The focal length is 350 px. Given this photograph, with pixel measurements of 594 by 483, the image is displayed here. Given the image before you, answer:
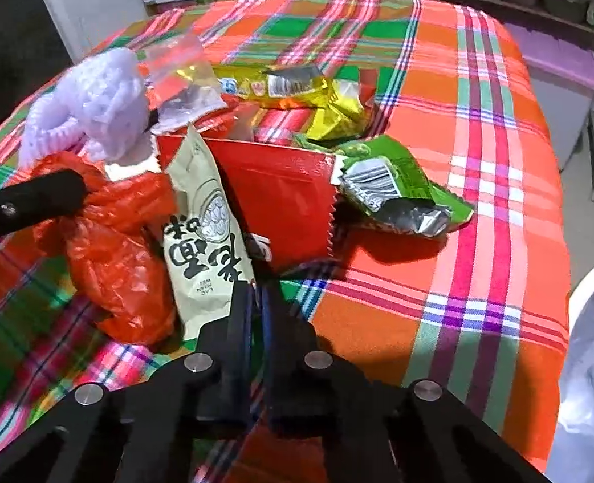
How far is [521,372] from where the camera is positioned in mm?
107

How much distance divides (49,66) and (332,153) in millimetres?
2278

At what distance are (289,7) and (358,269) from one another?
36.4 cm

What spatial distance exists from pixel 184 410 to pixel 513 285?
0.131 m

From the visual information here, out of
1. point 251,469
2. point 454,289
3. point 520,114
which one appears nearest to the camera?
point 251,469

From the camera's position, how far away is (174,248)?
13.1 cm

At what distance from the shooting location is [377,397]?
0.244ft

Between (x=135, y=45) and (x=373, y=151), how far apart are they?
453mm

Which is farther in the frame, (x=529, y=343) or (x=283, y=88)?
(x=283, y=88)

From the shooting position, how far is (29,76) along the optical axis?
4.777 ft

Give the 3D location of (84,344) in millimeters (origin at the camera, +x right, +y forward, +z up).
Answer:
(-97, 138, -51)

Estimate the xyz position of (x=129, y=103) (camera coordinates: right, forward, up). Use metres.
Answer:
(-0.083, 0.150, 0.068)

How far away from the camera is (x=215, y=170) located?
0.409 feet

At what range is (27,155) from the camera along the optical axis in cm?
21.9

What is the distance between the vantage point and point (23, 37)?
1.294 m

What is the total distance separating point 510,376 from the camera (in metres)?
0.108

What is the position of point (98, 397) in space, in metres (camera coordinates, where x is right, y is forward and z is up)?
(-0.042, 0.062, -0.035)

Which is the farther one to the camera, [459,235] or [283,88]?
[283,88]

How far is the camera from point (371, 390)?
0.241ft

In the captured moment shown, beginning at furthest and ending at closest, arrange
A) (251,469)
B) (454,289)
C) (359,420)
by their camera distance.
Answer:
(454,289), (251,469), (359,420)

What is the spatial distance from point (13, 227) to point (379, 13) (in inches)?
15.28

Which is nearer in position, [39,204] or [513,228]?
[39,204]
